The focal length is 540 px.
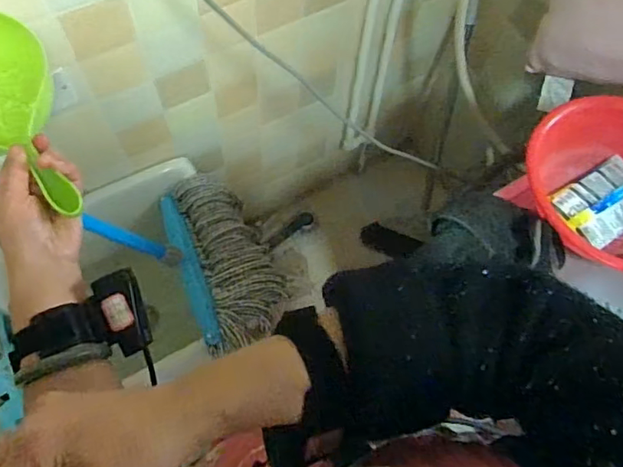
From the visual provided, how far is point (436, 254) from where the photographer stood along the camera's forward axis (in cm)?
72.3

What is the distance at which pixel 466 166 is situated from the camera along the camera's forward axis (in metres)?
1.299

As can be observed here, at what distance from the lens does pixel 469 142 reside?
124.1 cm

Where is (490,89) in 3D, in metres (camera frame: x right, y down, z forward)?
(0.432, -0.353, 1.278)

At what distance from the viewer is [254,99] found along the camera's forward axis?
1168 mm

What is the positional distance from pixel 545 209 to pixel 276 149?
0.880m

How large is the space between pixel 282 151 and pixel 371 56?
1.217 feet

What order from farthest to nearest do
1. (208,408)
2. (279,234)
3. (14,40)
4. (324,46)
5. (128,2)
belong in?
(279,234) → (324,46) → (128,2) → (14,40) → (208,408)

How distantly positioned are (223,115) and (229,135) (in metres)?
0.136

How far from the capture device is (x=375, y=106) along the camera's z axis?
1.477m

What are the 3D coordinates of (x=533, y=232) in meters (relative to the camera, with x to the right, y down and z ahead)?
(0.284, -0.006, 0.704)

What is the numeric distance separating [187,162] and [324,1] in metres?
0.471

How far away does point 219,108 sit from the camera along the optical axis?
1094 millimetres

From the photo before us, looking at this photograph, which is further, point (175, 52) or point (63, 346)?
point (175, 52)

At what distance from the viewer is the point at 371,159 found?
169.0 centimetres

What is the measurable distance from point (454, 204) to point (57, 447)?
60.0 cm

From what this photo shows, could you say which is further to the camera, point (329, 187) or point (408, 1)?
point (329, 187)

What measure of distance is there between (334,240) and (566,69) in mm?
955

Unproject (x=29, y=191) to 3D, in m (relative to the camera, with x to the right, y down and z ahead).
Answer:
(-0.251, -0.040, 0.471)

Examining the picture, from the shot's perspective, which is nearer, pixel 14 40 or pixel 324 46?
pixel 14 40

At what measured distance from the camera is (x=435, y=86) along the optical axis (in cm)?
150.8

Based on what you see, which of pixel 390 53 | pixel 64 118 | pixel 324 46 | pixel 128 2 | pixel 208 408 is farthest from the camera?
pixel 390 53

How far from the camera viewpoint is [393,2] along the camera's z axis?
43.14 inches
